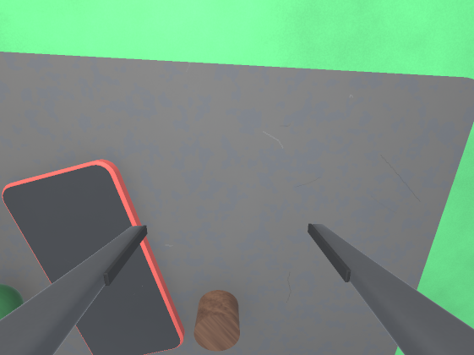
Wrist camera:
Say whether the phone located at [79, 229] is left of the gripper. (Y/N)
Y
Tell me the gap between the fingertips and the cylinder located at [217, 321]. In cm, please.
approximately 7.1 cm
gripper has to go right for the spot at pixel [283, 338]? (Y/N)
Y
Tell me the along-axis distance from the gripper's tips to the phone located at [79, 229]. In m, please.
approximately 0.020 m
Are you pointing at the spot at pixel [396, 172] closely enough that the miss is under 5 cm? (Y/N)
N
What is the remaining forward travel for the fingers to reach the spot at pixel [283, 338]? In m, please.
approximately 0.030 m
